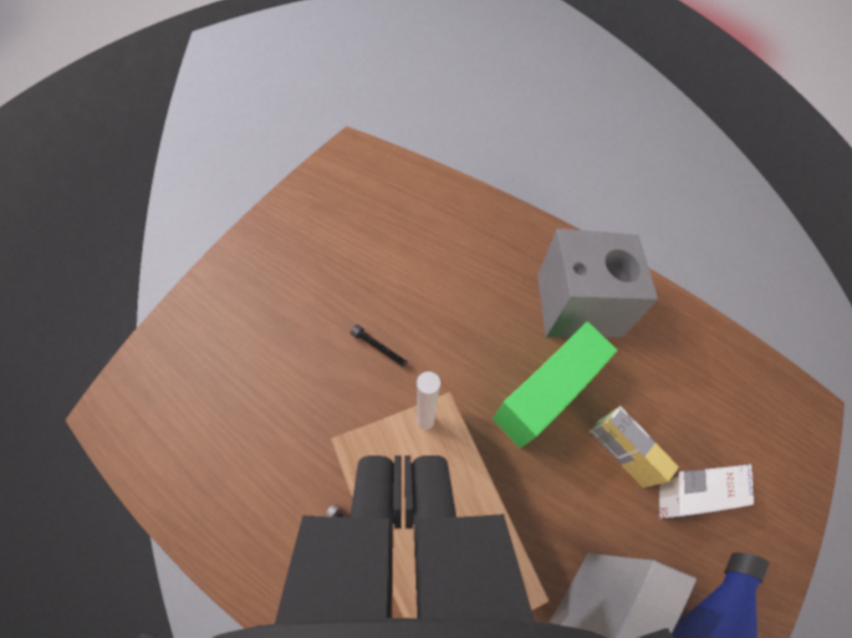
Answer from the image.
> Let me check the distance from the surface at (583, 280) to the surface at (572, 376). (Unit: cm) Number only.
6.0
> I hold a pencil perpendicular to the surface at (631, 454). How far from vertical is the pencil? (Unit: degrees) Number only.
90
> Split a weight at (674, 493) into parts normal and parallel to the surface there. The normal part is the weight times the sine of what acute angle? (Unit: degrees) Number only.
2
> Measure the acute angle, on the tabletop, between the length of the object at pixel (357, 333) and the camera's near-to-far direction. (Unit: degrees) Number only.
57
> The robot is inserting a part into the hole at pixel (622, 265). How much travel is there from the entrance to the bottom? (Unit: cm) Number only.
1.8
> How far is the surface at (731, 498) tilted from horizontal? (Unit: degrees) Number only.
0
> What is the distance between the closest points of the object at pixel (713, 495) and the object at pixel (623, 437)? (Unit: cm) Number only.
0.6
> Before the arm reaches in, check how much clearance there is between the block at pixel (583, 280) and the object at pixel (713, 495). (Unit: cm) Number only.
10.9
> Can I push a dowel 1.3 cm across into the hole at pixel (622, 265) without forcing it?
yes
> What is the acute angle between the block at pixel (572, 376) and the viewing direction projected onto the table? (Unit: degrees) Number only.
48
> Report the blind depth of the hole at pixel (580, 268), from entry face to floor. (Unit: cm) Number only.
0.5
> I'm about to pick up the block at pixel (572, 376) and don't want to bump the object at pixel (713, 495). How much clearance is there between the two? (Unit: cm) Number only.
8.8
